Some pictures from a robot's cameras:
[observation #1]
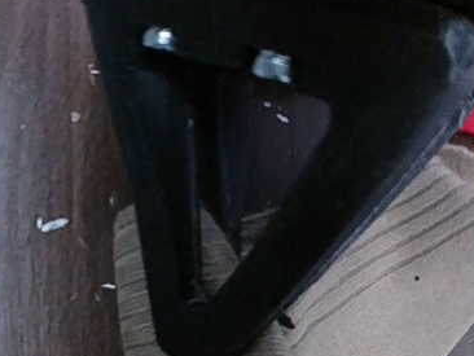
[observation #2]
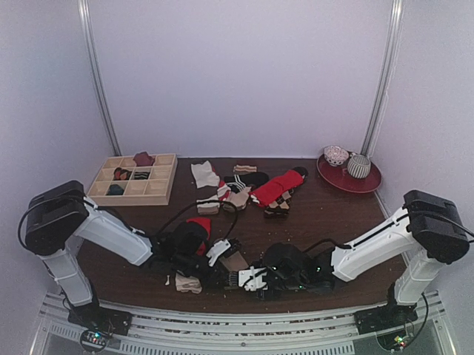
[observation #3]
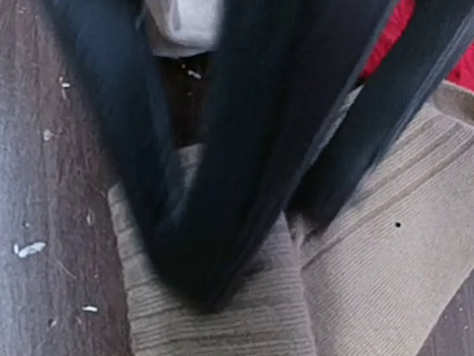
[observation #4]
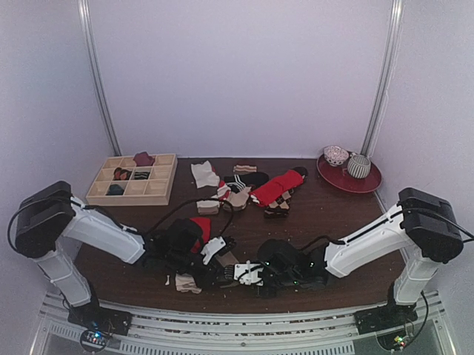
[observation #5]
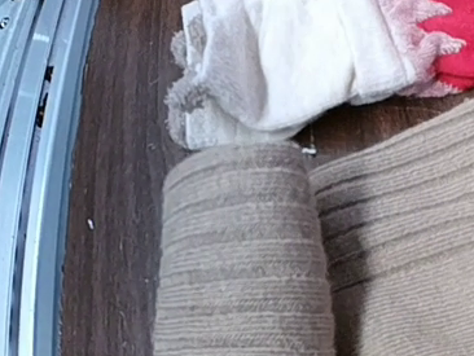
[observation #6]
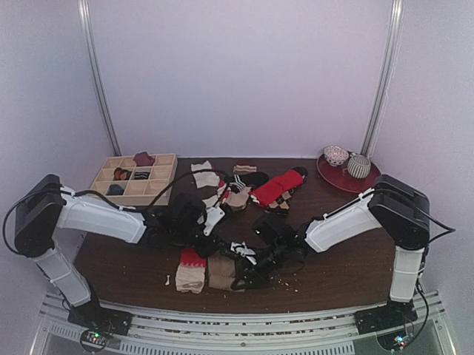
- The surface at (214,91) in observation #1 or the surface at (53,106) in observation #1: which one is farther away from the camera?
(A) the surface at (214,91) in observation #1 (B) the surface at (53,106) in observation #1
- B
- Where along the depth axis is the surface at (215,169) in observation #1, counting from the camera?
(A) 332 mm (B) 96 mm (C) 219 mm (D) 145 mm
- B
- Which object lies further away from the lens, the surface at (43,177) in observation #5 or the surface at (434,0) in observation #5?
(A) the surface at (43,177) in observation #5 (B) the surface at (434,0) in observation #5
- A
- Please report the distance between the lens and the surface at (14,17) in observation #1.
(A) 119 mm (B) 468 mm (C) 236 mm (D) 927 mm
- A
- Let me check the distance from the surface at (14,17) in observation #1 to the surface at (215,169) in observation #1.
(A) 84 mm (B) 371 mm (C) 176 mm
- A
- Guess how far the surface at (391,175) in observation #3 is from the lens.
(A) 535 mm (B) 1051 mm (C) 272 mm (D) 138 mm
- D
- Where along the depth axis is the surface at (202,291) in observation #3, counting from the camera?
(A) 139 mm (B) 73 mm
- B
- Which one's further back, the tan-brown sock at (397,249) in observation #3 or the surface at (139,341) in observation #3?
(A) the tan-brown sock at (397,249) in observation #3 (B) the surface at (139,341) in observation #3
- A
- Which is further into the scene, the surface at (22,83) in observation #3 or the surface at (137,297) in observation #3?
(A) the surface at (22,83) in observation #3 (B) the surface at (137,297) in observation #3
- A
